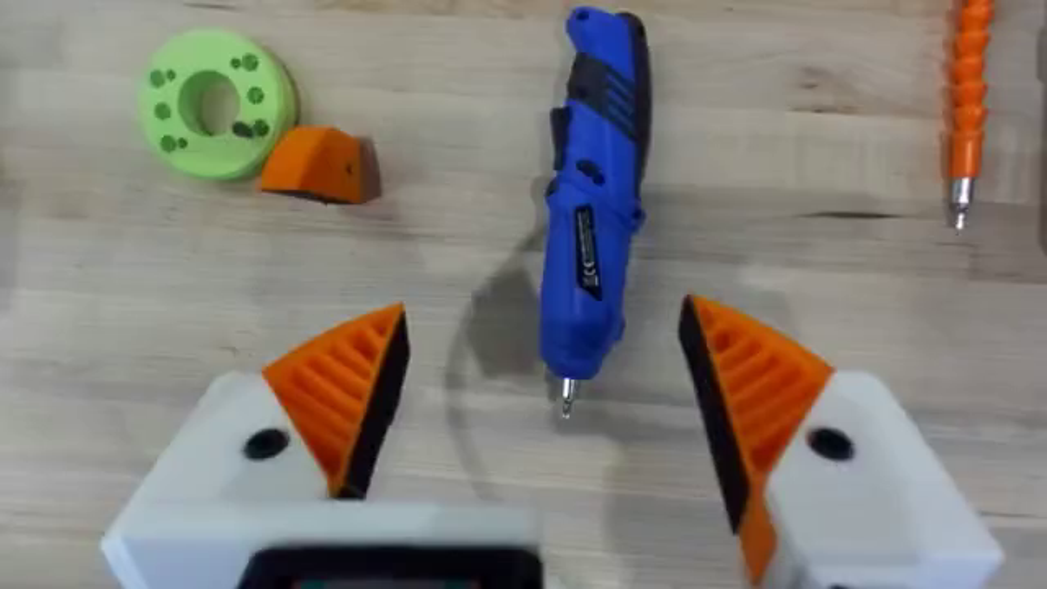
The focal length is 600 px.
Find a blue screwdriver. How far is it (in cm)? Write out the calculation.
Location: (593, 195)
Edges: (547, 209), (642, 215)
Apparent span = √((642 − 547)² + (215 − 209)²) = 95 px
Real span ≈ 5.4 cm
Distance = focal length × real span / apparent span = 600 × 5.4 / 95 = 34.1 cm
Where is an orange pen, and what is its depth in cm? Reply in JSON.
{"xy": [969, 98], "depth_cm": 33.6}
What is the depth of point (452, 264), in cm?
37.0
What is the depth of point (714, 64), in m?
0.35
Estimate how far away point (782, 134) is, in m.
0.35
